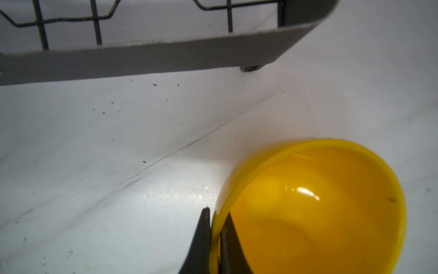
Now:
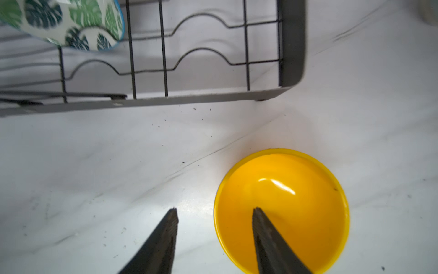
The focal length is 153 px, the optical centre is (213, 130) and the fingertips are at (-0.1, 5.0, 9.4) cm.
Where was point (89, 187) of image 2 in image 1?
[11, 202]
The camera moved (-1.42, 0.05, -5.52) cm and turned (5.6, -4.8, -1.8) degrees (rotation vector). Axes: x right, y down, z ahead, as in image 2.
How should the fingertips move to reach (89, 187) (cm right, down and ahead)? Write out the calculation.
In image 1: (11, 202)
Lens distortion: small
Without the rotation = (11, 202) rotated by (-5.6, 4.8, 1.8) degrees = (32, 207)
Disparity in x = 32 - 89 = -57 px
Pixels from centre = 32 - 213 = -181 px
Depth = (focal length * move right - pixels from centre * move ahead) / disparity = (153 * (-1.42) - (-181) * (-5.52)) / (-57) = (-217.26 - 999.12) / (-57) = -1216.38 / (-57) = 21.3 cm
Right of the camera ≈ -17.2 cm
Down from the camera ≈ 7.5 cm
From the fingertips = (right, down, depth) - fingertips = (-17.2, 7.5, 21.3) - (-0.1, 5.0, 9.4) = (-17.1, 2.5, 11.9) cm
Is that point where the fingertips would close? no
